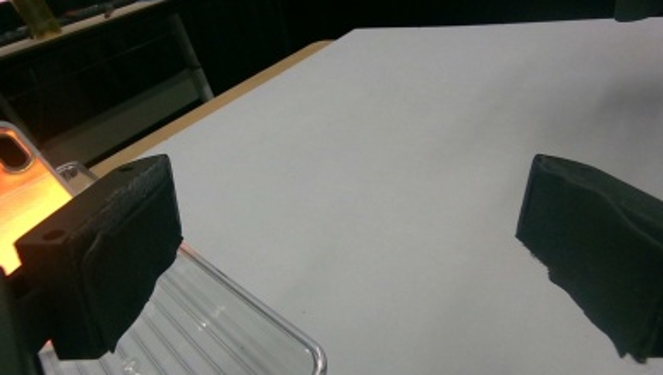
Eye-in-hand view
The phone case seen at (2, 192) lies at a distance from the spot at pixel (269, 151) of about 20.7 cm.
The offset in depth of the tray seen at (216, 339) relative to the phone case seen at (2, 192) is -3.1 cm.
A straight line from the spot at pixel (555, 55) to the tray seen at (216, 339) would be 43.9 cm long.
